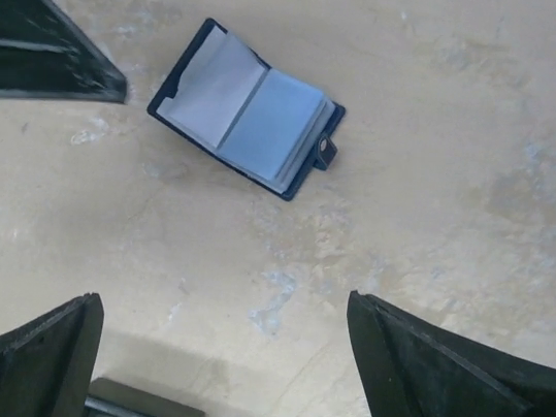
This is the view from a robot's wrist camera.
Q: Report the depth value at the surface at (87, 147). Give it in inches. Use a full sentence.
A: From where the picture was taken, the surface at (87, 147) is about 16.5 in away.
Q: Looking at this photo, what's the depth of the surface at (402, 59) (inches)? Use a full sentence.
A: The distance from the camera to the surface at (402, 59) comes out to 17.3 in.
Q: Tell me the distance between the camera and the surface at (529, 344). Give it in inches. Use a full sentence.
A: The range from the camera to the surface at (529, 344) is 15.7 in.
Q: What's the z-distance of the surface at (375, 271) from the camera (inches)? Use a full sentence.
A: The depth of the surface at (375, 271) is 16.0 in.
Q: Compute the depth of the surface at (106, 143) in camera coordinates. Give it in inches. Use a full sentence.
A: Along the camera's viewing axis, the surface at (106, 143) is 16.6 in out.
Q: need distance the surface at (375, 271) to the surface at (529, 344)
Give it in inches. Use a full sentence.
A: The 3D distance between the surface at (375, 271) and the surface at (529, 344) comes to 5.4 in.
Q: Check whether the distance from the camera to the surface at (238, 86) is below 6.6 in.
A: no
